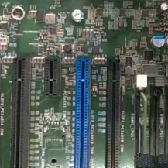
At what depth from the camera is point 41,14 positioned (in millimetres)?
215

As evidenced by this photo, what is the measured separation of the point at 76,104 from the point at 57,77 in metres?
0.02

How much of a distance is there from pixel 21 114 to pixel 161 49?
10.6cm

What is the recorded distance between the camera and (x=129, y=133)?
21.4 cm

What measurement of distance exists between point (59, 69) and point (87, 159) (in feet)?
0.21

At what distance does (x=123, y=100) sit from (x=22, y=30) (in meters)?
0.09

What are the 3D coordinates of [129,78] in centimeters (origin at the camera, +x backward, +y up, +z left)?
(-21.2, 0.4, -3.2)

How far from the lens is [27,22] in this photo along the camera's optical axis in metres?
0.22

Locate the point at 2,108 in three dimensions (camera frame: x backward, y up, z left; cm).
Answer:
(-22.3, -1.6, 5.4)

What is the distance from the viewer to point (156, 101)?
0.685ft

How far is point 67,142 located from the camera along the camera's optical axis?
0.22 m

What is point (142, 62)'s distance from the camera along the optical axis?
0.21 metres

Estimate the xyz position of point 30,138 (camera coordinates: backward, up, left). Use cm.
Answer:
(-22.2, -3.6, 3.5)

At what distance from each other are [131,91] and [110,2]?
0.06 meters

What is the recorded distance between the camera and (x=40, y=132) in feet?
0.73

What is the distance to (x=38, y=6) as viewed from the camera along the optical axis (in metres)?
0.22

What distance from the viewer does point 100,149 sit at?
217mm

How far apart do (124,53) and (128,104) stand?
36 millimetres
